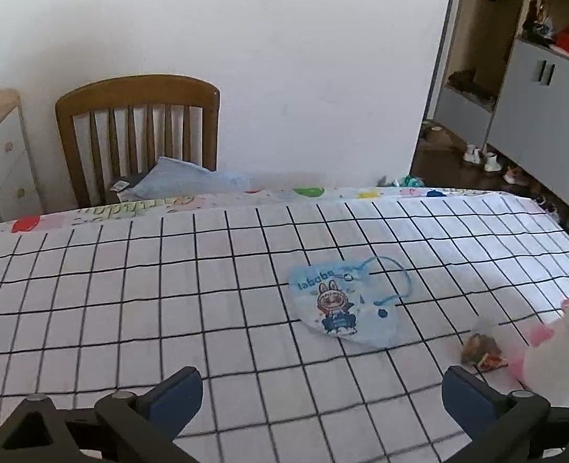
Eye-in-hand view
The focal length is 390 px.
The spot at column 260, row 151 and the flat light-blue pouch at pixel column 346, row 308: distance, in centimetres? 91.9 centimetres
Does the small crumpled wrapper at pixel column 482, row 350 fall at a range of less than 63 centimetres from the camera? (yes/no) yes
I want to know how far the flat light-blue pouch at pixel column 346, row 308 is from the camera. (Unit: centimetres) 34.8 centimetres
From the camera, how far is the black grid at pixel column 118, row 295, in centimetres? 35.2 centimetres
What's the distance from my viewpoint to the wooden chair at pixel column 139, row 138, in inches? 39.8 inches
